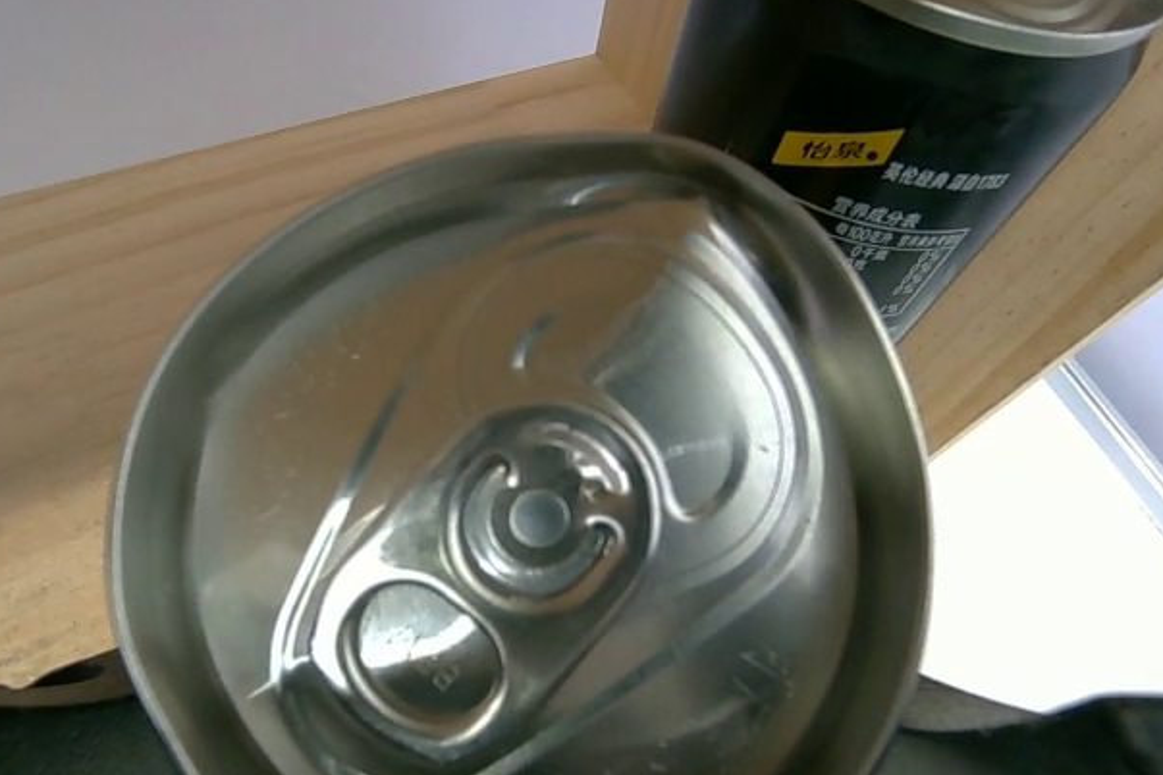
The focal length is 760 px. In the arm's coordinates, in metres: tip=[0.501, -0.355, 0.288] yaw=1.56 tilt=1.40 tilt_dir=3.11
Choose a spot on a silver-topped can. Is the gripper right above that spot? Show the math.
Silver-topped can: pixel (523, 509)
Going straight down, the gripper lands at: (530, 545)
Offset right in the picture ≈ -0.009 m
Offset up in the picture ≈ -0.028 m (measured parallel to the ground, though from here the point appears above the landing spot)
Picture right, in the arm's axes = (cos(yaw), sin(yaw)) = (cos(1.56), sin(1.56)) = (0.011, 1.000)
Picture up, in the arm's axes = (-sin(yaw), cos(yaw)) = (-1.000, 0.011)
Move = offset right * picture right + offset up * picture up = -0.009 * (0.011, 1.000) + (-0.028) * (-1.000, 0.011) = (0.028, -0.009) m
Goal = tip + move = (0.501, -0.355) + (0.028, -0.009) = (0.529, -0.364) m
Distance to move = sqrt(0.028^2 + (-0.009)^2) = 0.029 m
Lined up (within 0.02 m)? 0.029 >= 0.02, so no
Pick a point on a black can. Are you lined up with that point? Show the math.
Black can: pixel (911, 126)
Going straight down, the gripper lands at: (530, 545)
Offset right in the picture ≈ 0.033 m
Offset up in the picture ≈ 0.018 m
Picture right, in the arm's axes = (cos(yaw), sin(yaw)) = (cos(1.56), sin(1.56)) = (0.011, 1.000)
Picture up, in the arm's axes = (-sin(yaw), cos(yaw)) = (-1.000, 0.011)
Move = offset right * picture right + offset up * picture up = 0.033 * (0.011, 1.000) + 0.018 * (-1.000, 0.011) = (-0.018, 0.033) m
Goal = tip + move = (0.501, -0.355) + (-0.018, 0.033) = (0.483, -0.322) m
Distance to move = sqrt((-0.018)^2 + 0.033^2) = 0.038 m
Lined up (within 0.02 m)? 0.038 >= 0.02, so no
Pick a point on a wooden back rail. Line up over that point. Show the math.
Wooden back rail: pixel (64, 334)
Going straight down, the gripper lands at: (530, 545)
Offset right in the picture ≈ -0.128 m
Offset up in the picture ≈ 0.072 m
Picture right, in the arm's axes = (cos(yaw), sin(yaw)) = (cos(1.56), sin(1.56)) = (0.011, 1.000)
Picture up, in the arm's axes = (-sin(yaw), cos(yaw)) = (-1.000, 0.011)
Move = offset right * picture right + offset up * picture up = -0.128 * (0.011, 1.000) + 0.072 * (-1.000, 0.011) = (-0.073, -0.127) m
Goal = tip + move = (0.501, -0.355) + (-0.073, -0.127) = (0.428, -0.482) m
Distance to move = sqrt((-0.073)^2 + (-0.127)^2) = 0.146 m
Lined up before moving (within 0.02 m)? 0.146 >= 0.02, so no
